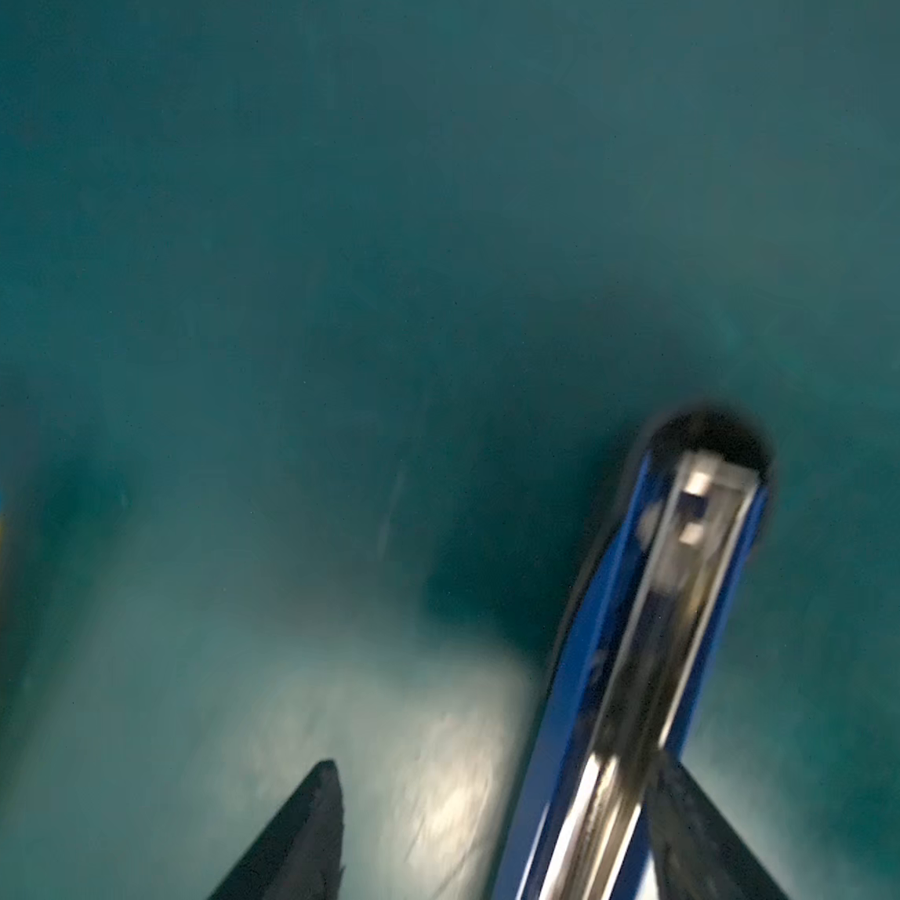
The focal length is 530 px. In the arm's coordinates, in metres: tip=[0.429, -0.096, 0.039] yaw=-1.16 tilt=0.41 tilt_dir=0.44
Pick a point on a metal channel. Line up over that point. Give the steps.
Metal channel: pixel (703, 513)
Spot straight below the gripper: (490, 686)
Error right in the picture ≈ 0.040 m
Error up in the picture ≈ 0.042 m
Picture right, in the arm's axes = (cos(yaw), sin(yaw)) = (cos(-1.16), sin(-1.16)) = (0.399, -0.917)
Picture up, in the arm's axes = (-sin(yaw), cos(yaw)) = (0.917, 0.399)
Move = error right × picture right + error up × picture up = 0.040 × (0.399, -0.917) + 0.042 × (0.917, 0.399) = (0.054, -0.020) m
New position = tip + move = (0.429, -0.096) + (0.054, -0.020) = (0.483, -0.116) m
Distance to move = √(0.054² + (-0.020)²) = 0.058 m
Already lined up (within 0.02 m)? 0.058 ≥ 0.02, so no
